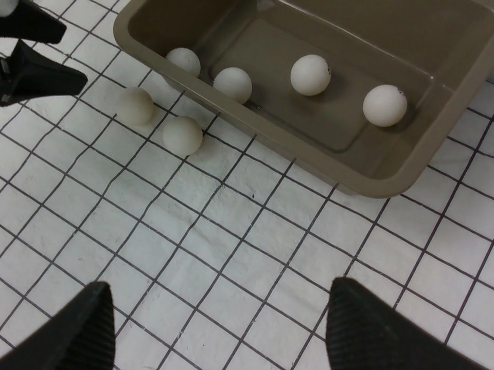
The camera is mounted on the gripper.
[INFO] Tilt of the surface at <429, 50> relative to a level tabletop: 85 deg
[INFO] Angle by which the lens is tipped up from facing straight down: 22 deg
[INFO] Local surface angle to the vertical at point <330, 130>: 89 deg
